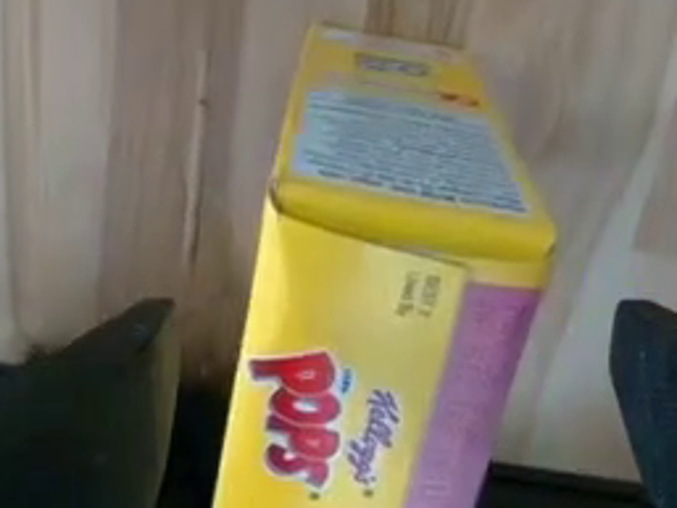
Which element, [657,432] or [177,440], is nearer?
[657,432]

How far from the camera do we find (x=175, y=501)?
0.812ft

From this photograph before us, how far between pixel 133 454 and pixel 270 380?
1.69 inches

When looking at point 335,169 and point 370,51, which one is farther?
point 370,51

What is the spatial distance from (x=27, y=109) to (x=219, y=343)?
0.301 feet

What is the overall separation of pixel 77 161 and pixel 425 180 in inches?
5.82

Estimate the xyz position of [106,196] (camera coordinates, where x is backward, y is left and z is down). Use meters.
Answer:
(-0.251, 0.069, -0.017)

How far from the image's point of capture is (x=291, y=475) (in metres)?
0.137

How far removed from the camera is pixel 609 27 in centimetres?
22.3

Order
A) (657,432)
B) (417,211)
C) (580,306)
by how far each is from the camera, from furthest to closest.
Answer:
1. (580,306)
2. (417,211)
3. (657,432)

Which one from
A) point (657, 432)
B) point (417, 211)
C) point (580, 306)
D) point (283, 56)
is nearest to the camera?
point (657, 432)

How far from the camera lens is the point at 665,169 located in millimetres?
239

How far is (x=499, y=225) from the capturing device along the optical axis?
122 mm

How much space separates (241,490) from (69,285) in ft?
0.481

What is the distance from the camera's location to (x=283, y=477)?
137 mm

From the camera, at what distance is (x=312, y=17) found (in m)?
0.225

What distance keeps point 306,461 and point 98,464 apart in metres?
0.061

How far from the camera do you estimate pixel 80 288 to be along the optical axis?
26.5 centimetres

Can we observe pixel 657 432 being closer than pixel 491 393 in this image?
Yes

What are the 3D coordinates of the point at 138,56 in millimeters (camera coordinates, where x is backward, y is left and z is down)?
(-231, 55, -55)

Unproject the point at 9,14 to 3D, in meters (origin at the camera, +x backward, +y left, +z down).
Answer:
(-0.228, 0.090, -0.066)

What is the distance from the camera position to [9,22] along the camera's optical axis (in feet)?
0.750

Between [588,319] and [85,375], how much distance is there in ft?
0.681
